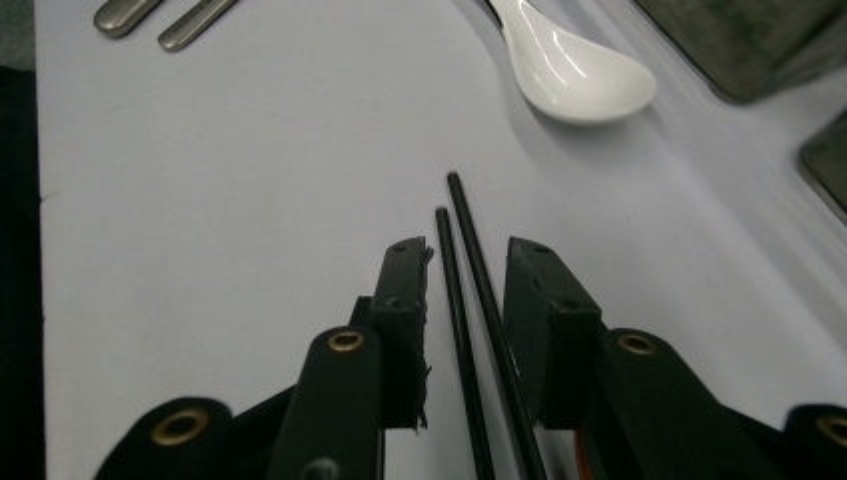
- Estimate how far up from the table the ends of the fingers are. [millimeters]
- 31 millimeters.
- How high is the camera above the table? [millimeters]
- 136 millimeters.
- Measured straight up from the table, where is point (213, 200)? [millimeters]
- 0 millimeters.
